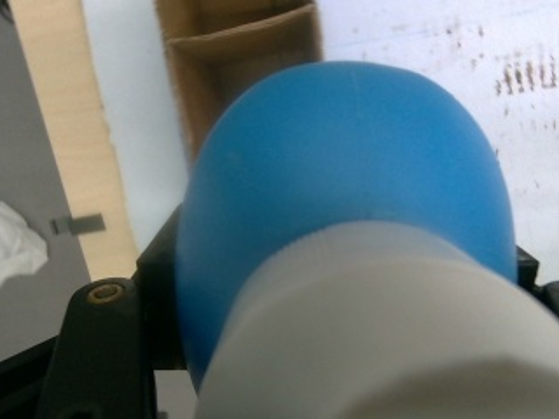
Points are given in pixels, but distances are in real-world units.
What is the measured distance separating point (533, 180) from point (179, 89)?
0.38 m

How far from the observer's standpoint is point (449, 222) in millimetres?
79

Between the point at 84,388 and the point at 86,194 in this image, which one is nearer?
the point at 84,388

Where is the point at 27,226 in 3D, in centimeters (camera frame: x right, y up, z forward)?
(-79.8, -5.2, 119.0)

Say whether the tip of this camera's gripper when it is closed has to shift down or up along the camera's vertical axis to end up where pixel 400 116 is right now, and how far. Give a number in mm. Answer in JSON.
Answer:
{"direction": "up", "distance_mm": 28}

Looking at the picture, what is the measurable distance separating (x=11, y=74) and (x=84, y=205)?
0.91 metres

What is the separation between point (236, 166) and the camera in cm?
8.5

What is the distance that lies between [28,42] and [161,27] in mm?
274

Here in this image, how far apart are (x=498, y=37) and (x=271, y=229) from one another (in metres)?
0.41

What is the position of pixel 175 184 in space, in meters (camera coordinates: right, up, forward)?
(-0.119, 0.029, 0.435)

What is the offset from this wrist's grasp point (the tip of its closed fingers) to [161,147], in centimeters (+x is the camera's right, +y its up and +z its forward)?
(-14.2, 7.7, 31.1)

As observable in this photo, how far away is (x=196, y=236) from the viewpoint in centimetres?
8.7

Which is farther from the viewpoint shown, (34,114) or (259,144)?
(34,114)

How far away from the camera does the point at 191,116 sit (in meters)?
0.27

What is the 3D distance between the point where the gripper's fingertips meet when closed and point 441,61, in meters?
0.35

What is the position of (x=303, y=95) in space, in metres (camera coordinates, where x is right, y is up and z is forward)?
(0.005, 0.026, 0.086)

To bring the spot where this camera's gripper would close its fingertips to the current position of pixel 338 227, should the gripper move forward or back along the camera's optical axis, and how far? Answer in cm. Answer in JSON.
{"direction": "back", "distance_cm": 3.8}

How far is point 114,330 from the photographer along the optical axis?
74mm

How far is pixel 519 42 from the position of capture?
380mm

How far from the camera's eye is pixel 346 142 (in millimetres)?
81

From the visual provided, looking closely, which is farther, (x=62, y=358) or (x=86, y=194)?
(x=86, y=194)

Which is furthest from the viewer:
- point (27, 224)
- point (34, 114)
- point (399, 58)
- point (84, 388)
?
point (27, 224)

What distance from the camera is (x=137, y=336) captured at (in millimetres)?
73

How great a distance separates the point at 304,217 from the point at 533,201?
0.44 metres

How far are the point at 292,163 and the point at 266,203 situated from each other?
0.40 inches

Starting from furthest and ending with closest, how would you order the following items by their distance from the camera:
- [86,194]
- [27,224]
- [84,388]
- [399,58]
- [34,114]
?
[27,224] > [34,114] > [86,194] > [399,58] > [84,388]

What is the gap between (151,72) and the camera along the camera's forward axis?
406 mm
